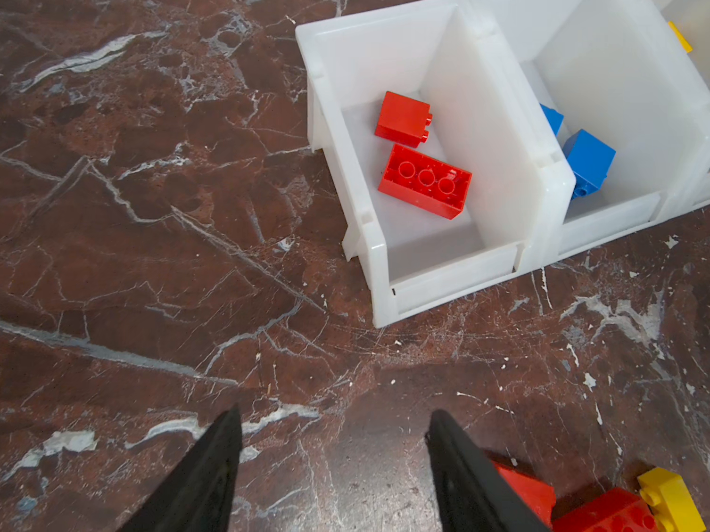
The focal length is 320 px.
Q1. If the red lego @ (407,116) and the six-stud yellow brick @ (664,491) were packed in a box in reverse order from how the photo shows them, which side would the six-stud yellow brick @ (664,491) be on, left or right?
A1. left

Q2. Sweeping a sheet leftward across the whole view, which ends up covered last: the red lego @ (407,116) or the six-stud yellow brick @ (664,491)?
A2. the red lego

